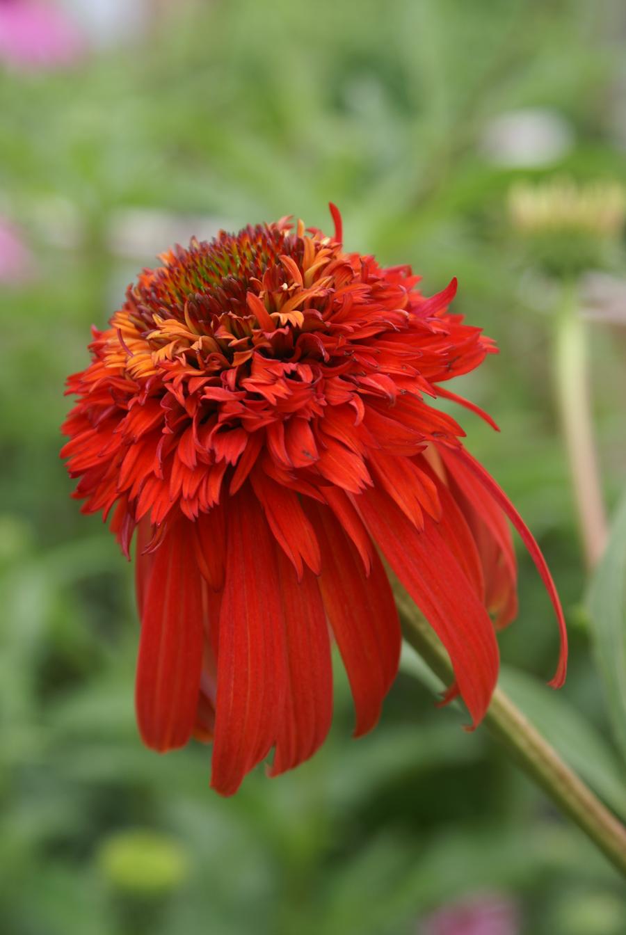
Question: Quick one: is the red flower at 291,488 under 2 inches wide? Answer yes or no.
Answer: No

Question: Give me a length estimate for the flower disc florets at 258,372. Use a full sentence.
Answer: The estimated length of the flower disc florets at 258,372 is 2.0 inches.

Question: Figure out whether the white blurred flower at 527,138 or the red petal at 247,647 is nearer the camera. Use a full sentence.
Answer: Of the two, the red petal at 247,647 and the white blurred flower at 527,138, the one nearest the camera is the red petal.

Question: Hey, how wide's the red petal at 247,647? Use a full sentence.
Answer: To fit around the red petal at 247,647, the fingers should spread 0.3 inches.

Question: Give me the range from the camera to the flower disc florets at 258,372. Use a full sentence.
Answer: In camera coordinates, the flower disc florets at 258,372 has a depth of 7.2 inches.

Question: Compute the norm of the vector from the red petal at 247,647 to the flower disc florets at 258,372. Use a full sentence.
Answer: The Euclidean distance from the red petal at 247,647 to the flower disc florets at 258,372 measures 1.3 inches.

